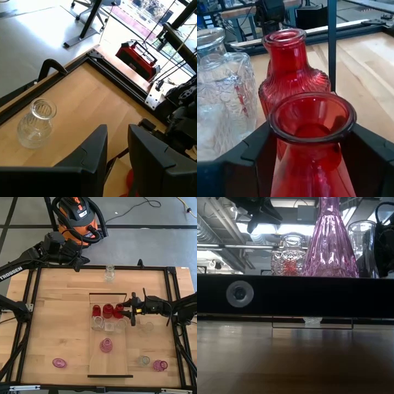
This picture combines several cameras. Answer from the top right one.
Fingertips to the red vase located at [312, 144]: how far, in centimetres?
~3.2 centimeters

